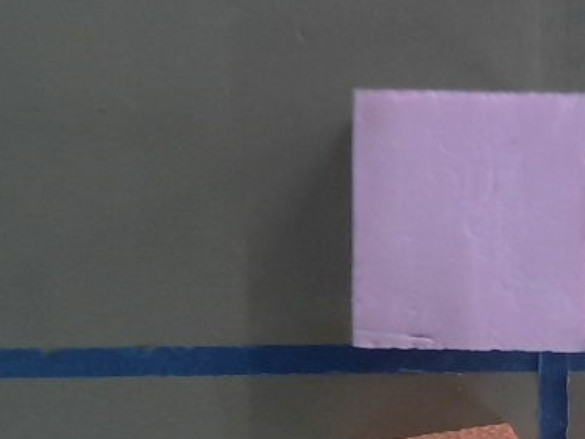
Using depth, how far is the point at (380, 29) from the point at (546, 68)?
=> 5.5 centimetres.
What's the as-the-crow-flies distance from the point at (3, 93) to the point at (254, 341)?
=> 11.2 centimetres.
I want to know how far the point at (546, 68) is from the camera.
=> 22.7 centimetres.
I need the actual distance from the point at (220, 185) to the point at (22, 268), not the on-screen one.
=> 7.0 centimetres.
